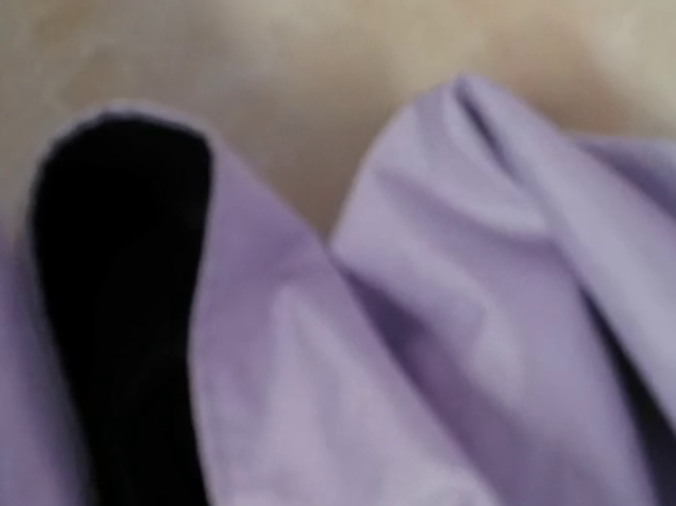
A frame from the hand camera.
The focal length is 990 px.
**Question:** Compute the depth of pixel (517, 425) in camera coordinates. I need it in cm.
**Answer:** 11.1 centimeters

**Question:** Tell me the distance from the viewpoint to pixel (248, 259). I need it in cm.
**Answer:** 11.9 centimeters

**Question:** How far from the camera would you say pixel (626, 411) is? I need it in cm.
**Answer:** 10.9 centimeters

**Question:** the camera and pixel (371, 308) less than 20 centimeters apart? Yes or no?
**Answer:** yes

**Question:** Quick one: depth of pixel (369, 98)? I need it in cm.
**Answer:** 12.7 centimeters

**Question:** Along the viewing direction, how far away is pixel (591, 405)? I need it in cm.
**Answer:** 10.9 centimeters

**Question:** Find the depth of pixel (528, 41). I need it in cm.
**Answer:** 12.4 centimeters

